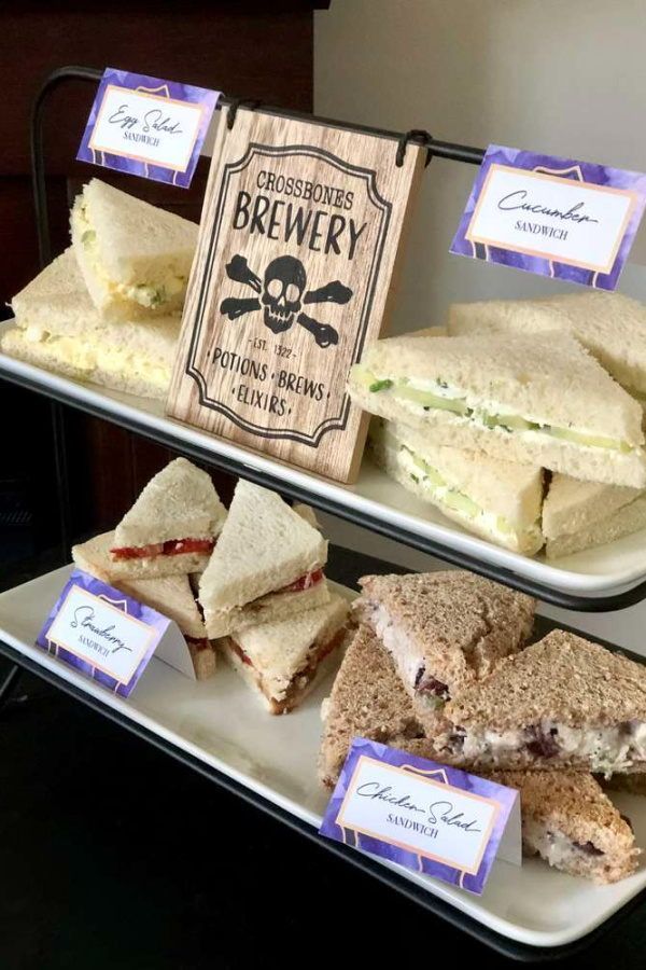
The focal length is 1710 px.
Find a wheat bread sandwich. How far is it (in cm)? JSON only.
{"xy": [444, 628], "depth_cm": 91.9}
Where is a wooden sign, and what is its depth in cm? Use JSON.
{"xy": [290, 287], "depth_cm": 84.8}
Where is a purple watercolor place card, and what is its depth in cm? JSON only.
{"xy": [423, 815], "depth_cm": 83.0}
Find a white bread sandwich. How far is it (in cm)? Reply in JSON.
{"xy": [465, 485], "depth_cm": 78.1}
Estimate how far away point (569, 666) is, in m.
0.905
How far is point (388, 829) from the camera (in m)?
0.833
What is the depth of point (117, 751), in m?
1.077
